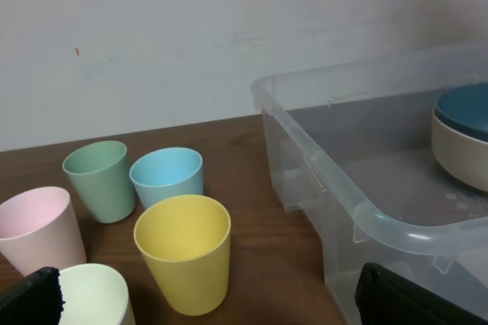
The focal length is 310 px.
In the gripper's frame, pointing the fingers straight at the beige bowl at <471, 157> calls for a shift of 11 in right and 2 in down.
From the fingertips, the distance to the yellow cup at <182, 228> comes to 8 in.
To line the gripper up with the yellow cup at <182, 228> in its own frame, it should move 1 in left and 4 in down.
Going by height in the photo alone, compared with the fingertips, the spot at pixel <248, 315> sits lower.
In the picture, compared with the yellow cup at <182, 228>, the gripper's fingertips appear lower.
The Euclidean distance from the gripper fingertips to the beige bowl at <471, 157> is 14 in.
